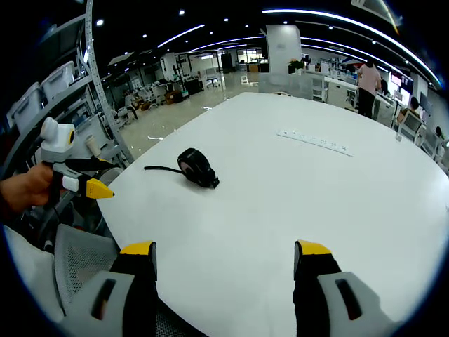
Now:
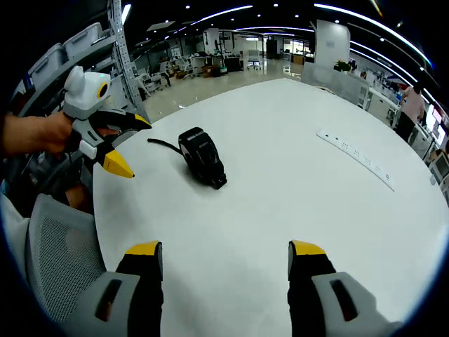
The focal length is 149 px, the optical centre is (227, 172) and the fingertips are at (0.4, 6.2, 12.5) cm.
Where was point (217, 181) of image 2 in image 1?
[213, 182]
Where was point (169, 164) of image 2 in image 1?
[172, 182]
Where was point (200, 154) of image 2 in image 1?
[198, 166]
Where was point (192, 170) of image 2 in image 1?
[193, 180]
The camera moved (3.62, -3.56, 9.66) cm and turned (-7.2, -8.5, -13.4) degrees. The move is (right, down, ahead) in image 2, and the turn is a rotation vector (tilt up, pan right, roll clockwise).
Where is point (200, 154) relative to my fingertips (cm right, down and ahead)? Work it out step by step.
In image 1: (198, 166)
Lens distortion: small
Without the rotation = (198, 166) rotated by (7.2, 8.5, 13.4) degrees = (224, 143)
Disparity in x = 224 - 200 = 24 px
Pixels from centre = 224 - 227 = -3 px
Depth = (focal length * move right - pixels from centre * move ahead) / disparity = (149 * 3.62 - (-3) * 9.66) / 24 = (539.38 - (-28.98)) / 24 = 568.36 / 24 = 23.7 cm
Right of the camera = (x - centre x) * depth / focal length = (200 - 227) * 23.7 / 149 = -4.3 cm
Down from the camera = (y - centre y) * depth / focal length = (154 - 172) * 23.7 / 149 = -2.9 cm
Offset = (right, down, depth) - fingertips = (-4.3, -2.9, 23.7) - (0.4, 6.2, 12.5) = (-4.7, -9.1, 11.2) cm
Would the fingertips close on that exact spot? no
